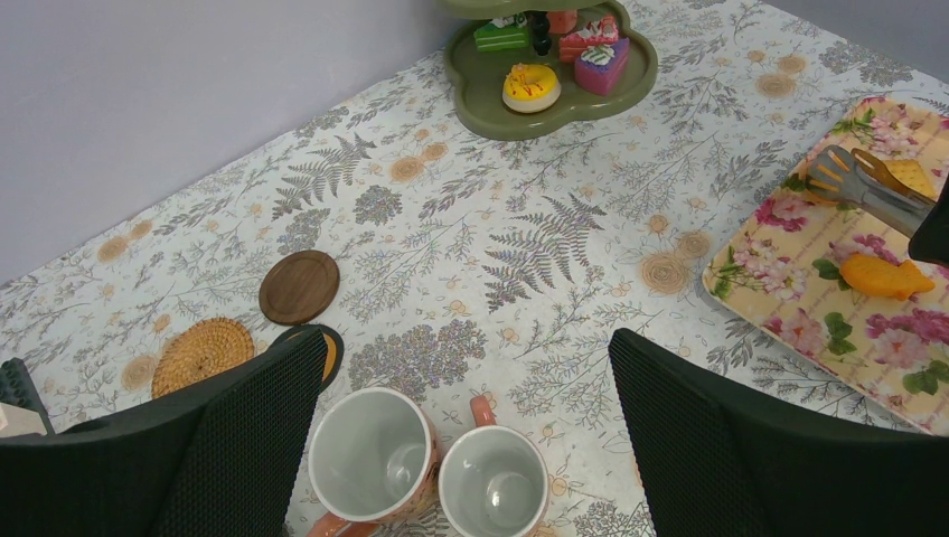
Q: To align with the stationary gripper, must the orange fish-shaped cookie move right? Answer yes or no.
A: No
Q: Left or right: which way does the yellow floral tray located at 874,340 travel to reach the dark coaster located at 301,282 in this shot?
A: Left
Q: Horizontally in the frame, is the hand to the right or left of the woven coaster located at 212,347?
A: Right
